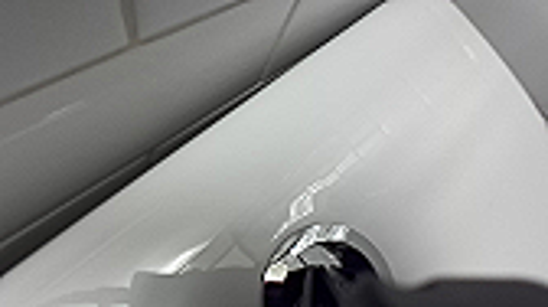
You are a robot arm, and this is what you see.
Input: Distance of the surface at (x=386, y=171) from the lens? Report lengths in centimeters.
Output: 14.6 centimeters.
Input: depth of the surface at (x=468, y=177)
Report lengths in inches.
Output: 6.2 inches.
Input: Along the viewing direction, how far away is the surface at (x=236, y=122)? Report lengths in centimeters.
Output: 13.9 centimeters.
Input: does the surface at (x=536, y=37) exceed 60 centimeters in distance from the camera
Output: No.
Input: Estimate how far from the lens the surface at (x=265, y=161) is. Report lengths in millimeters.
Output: 133 millimeters.
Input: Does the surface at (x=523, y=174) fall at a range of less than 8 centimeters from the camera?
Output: No.
